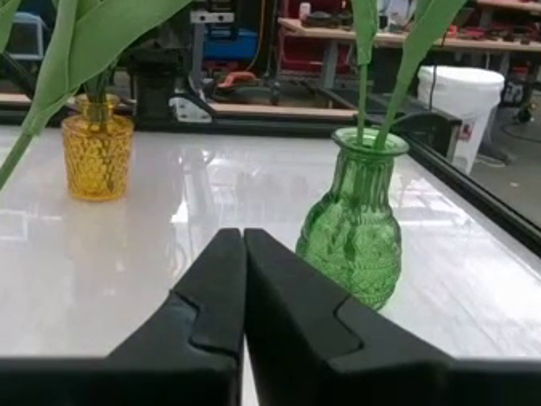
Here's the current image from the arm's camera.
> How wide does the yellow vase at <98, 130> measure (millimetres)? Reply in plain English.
66 mm wide.
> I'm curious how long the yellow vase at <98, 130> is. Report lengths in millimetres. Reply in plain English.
Approximately 97 mm.
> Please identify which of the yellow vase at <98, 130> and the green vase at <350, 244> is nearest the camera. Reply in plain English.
The closer one is the green vase.
